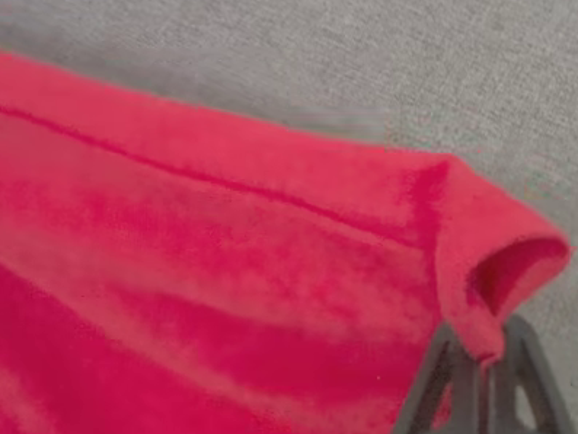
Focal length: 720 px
Range to the spot at column 370, row 34? Use a full sentence.

The camera sees the spot at column 370, row 34 at a depth of 0.244 metres.

Estimate the distance between the camera and the spot at column 408, row 50. Use a full sentence.

The estimated depth of the spot at column 408, row 50 from the camera is 0.239 metres.

closer to camera: the spot at column 491, row 153 or the spot at column 146, row 40? Use a full sentence.

In the depth comparison of the spot at column 491, row 153 and the spot at column 146, row 40, the closer one is the spot at column 491, row 153.

Measure the spot at column 408, row 50 to the spot at column 146, row 40, straight line. Use a full sentence.

The spot at column 146, row 40 lies at a distance from the spot at column 408, row 50 of about 0.088 metres.

Is the spot at column 191, row 24 nearer the camera than the spot at column 26, row 309 is? (yes/no)

no

How far does the camera sit from the spot at column 393, row 69? Use a full sentence.

The camera is separated from the spot at column 393, row 69 by 0.237 metres.

